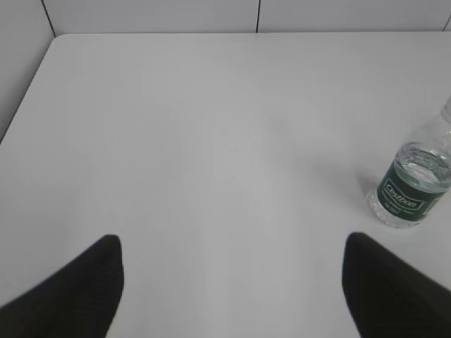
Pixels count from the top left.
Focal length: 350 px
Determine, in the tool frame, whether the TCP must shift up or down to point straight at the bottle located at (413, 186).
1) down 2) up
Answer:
1
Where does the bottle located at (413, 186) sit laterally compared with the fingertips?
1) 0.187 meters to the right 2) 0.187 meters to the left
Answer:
1
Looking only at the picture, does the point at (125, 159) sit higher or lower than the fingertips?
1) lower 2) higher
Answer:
2
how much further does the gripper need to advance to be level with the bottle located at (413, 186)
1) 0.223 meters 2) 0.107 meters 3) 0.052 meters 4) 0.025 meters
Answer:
1
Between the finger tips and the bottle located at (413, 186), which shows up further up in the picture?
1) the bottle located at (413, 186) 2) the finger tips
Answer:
1
